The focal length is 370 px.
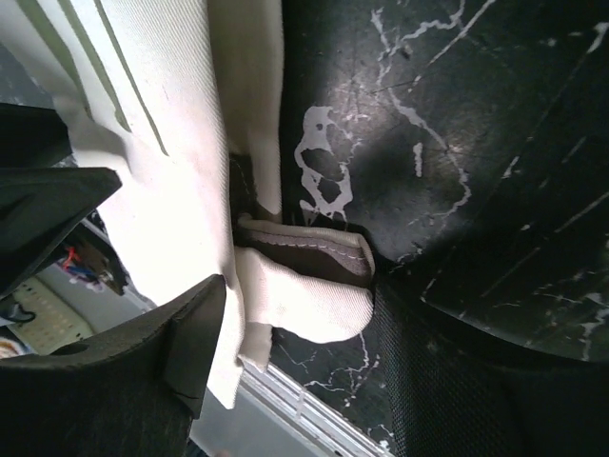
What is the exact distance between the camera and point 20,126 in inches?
7.52

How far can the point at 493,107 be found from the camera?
0.294 ft

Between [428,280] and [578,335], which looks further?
[428,280]

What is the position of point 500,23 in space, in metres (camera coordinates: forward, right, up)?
(0.080, 0.042, 0.045)

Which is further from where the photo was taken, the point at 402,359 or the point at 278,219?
the point at 278,219

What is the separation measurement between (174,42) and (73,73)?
0.089 meters

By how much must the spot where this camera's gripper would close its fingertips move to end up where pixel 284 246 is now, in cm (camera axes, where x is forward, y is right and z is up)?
(0.1, -0.6, 1.4)

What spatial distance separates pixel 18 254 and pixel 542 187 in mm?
209

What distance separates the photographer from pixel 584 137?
0.270ft

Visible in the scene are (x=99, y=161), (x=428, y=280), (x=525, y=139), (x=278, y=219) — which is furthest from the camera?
(x=99, y=161)

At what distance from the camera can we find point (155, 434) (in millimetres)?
79

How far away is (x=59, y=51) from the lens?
15.7cm

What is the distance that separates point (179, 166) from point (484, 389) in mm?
124

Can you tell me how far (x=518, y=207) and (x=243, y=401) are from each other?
332mm

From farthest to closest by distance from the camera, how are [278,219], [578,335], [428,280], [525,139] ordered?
[278,219] > [428,280] > [578,335] > [525,139]

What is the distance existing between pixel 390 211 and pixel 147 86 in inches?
3.57

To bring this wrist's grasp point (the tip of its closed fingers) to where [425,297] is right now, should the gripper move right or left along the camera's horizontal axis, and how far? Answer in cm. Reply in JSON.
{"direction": "right", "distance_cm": 4.8}

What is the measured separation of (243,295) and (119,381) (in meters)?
0.106

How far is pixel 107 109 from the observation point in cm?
16.0

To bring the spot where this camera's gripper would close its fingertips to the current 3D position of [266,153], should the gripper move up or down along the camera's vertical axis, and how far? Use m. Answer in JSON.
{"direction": "up", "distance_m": 0.048}

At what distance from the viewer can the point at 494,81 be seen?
0.087 m

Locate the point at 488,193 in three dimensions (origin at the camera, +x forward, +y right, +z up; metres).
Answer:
(0.103, 0.051, 0.011)

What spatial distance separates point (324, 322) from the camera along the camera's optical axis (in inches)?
5.96

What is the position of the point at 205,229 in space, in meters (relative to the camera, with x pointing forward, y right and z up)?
(0.155, -0.041, 0.001)

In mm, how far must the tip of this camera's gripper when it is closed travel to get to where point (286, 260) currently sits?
10

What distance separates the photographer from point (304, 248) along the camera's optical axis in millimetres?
146
